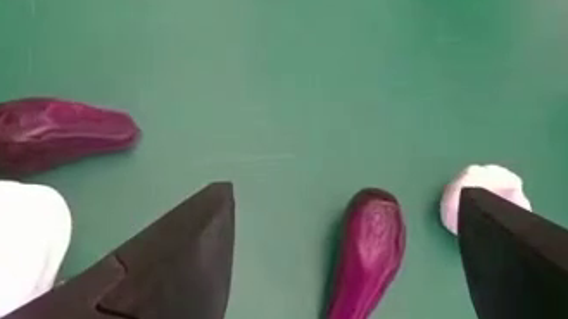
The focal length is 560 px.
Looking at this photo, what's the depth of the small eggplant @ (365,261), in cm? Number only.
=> 20.7
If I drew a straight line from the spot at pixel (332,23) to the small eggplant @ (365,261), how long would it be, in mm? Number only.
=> 125
